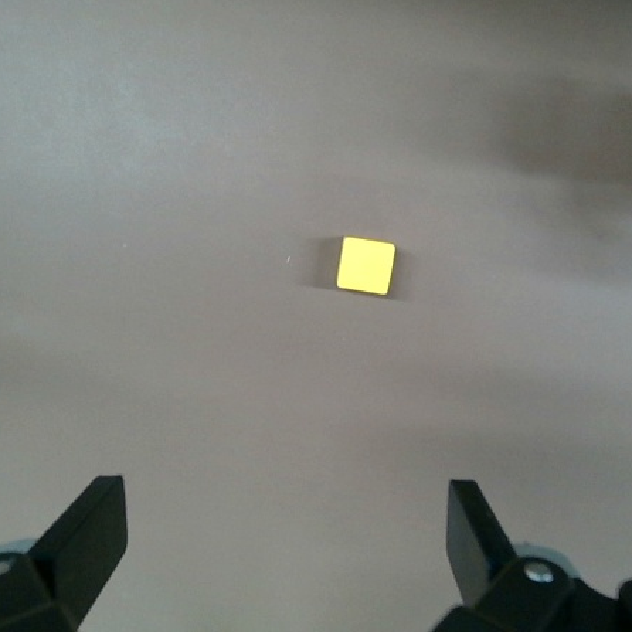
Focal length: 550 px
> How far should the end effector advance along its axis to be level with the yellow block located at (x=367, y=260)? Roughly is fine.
0.38 m
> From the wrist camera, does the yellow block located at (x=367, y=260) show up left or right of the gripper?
right
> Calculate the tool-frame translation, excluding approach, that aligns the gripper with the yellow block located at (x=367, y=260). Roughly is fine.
0.05 m to the right / 0.05 m up
